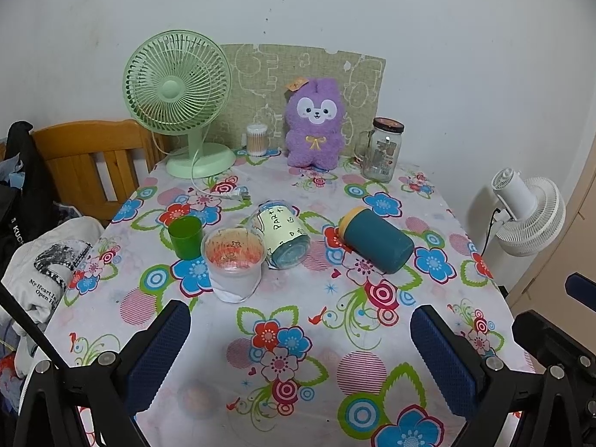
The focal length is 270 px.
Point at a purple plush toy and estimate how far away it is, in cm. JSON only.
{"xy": [313, 108], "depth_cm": 55.9}
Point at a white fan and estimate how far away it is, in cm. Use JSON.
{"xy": [519, 193], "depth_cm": 56.5}
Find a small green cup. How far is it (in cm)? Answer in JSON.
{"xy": [184, 230], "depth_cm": 37.1}
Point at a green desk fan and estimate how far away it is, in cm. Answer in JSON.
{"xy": [177, 78], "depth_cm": 37.8}
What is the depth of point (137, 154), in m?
0.669
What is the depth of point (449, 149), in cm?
68.6
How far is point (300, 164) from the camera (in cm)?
61.2
